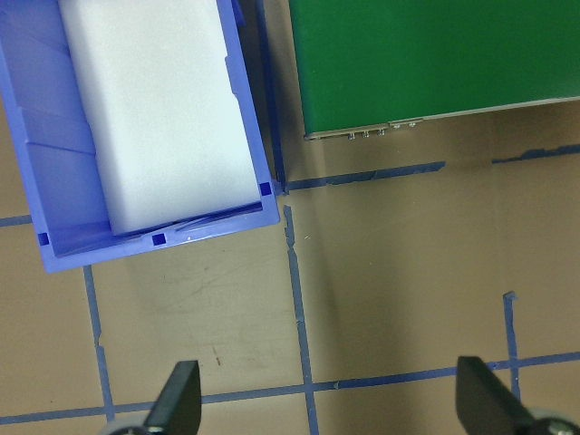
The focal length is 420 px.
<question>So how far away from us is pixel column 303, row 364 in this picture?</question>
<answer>50.2 centimeters.</answer>
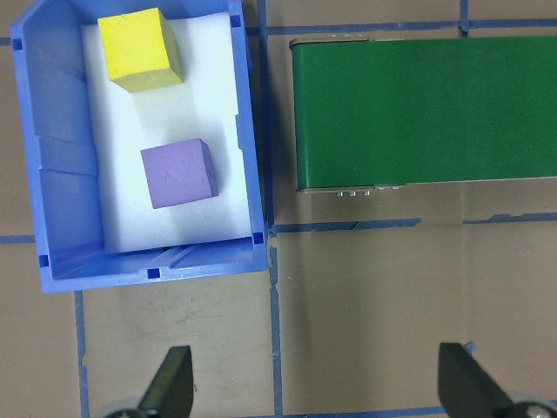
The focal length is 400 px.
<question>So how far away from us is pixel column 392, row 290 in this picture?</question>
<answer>50.6 centimeters.</answer>
